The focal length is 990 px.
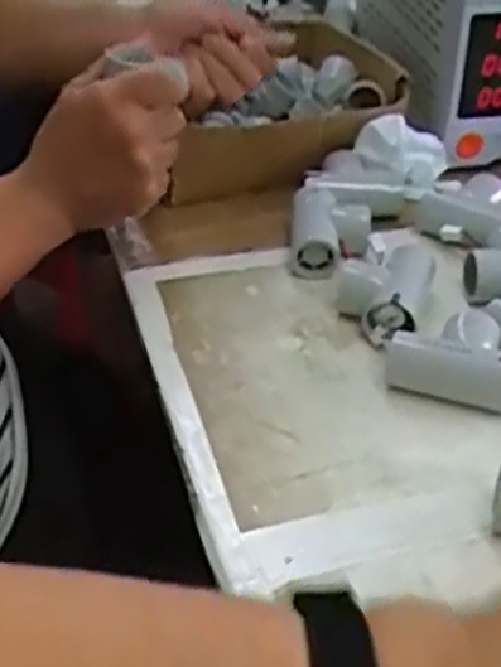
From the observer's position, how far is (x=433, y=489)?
52.6cm

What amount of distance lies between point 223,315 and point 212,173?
145 mm

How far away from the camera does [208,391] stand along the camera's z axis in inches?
23.55

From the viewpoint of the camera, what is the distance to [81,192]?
629 mm

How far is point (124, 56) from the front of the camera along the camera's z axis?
2.193 ft

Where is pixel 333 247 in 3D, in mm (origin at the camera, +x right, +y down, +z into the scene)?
(57, -59, 684)

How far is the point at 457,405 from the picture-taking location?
58.0cm

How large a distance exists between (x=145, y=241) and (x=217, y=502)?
0.292m

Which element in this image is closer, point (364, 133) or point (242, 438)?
point (242, 438)

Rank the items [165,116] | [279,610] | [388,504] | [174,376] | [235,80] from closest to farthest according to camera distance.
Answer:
1. [279,610]
2. [388,504]
3. [174,376]
4. [165,116]
5. [235,80]

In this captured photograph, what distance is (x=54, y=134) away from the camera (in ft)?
2.041

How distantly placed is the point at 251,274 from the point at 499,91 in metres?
0.254

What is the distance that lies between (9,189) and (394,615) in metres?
0.428

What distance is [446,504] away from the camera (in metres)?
0.516

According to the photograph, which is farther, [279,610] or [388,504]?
[388,504]

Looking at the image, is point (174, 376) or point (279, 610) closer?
point (279, 610)

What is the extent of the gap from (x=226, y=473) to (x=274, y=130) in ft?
1.032

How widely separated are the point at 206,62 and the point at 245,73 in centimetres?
4.6

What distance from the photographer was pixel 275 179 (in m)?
0.778

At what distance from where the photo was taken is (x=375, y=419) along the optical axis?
56.8 cm

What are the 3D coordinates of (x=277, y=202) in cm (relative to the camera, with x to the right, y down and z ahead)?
(2.1, -10.4, 78.5)

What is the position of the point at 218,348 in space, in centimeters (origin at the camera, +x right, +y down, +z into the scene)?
(-2.0, 1.0, 63.2)

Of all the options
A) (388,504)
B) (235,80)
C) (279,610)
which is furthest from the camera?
(235,80)
